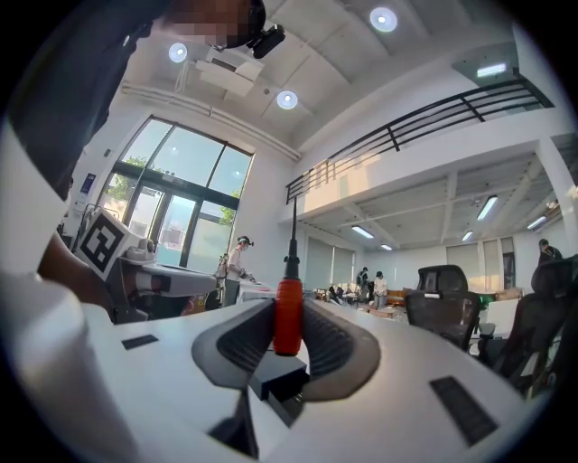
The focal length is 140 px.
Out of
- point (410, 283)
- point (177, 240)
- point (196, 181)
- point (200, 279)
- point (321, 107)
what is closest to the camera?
point (200, 279)

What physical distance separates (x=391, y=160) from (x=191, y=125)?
5071 mm

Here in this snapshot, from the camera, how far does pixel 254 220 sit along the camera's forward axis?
3610 mm

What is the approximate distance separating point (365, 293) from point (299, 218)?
522.4 cm

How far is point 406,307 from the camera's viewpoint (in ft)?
2.327

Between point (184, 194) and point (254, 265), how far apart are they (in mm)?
2524

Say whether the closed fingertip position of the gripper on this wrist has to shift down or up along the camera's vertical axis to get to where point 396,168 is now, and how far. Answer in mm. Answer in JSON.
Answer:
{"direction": "up", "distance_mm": 983}

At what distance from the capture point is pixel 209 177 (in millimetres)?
3197

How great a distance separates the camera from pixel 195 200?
2.930 meters

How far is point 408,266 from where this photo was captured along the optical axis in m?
4.857

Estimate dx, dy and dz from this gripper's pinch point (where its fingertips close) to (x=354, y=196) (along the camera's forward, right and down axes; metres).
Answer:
(2.100, 1.097, -0.681)

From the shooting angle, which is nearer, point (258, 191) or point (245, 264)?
point (245, 264)

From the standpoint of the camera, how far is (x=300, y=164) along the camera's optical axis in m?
4.381

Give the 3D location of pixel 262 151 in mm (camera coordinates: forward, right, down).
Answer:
(4026, -968, -2666)

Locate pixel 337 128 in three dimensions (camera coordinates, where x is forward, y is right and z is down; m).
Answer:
(3.241, 1.303, -2.979)

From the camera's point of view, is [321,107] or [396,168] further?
[321,107]

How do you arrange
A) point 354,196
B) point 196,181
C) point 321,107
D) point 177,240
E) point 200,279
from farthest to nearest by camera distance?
point 321,107 > point 196,181 > point 177,240 > point 354,196 > point 200,279

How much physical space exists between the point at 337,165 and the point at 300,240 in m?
2.542

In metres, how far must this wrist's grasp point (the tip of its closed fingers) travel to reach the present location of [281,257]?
3.924

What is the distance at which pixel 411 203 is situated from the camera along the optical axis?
240.7cm

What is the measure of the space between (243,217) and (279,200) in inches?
51.40

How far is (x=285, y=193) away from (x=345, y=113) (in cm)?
295.6

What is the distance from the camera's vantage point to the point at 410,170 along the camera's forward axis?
4.634 feet

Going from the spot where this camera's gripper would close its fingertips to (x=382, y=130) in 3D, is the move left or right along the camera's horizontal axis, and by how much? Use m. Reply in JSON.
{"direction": "right", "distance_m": 1.772}

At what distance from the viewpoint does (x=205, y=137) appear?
3204 millimetres

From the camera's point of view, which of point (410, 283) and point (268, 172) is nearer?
point (268, 172)

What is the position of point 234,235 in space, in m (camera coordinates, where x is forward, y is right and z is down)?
(3.252, -1.439, 0.072)
